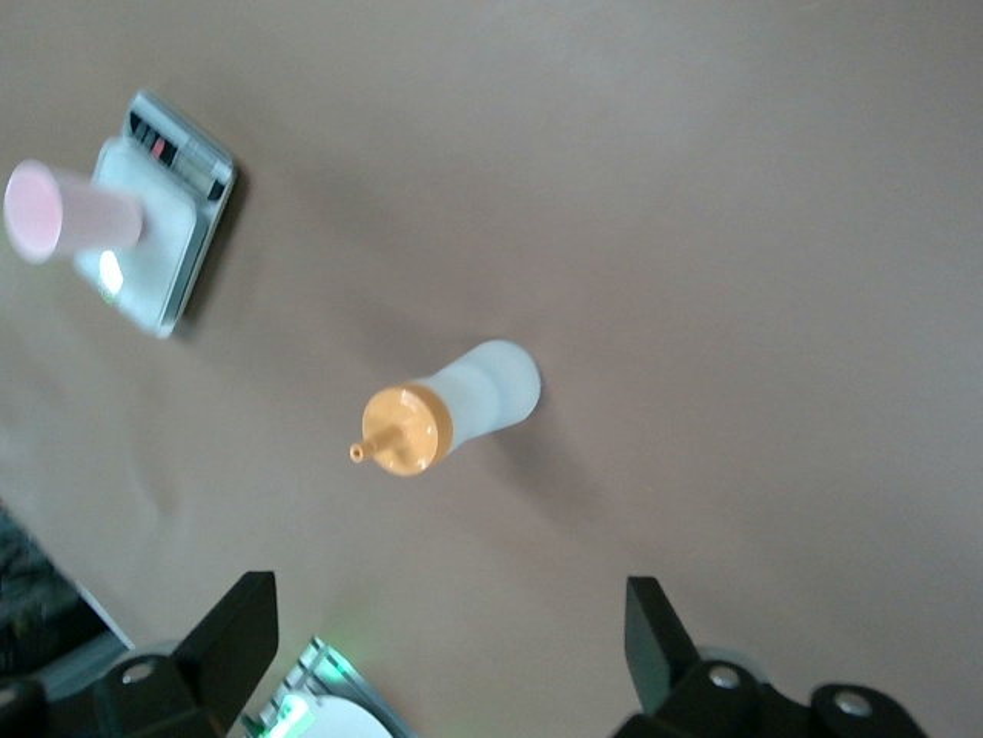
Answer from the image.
After a horizontal mirror of the image, is the pink cup found to the left or right of the bottle at <486, 391>?
[1] left [2] right
[2]
Cropping steadily from the left border, which object starts losing pixels first: the bottle at <486, 391> or the pink cup?
[1] the pink cup [2] the bottle
[1]
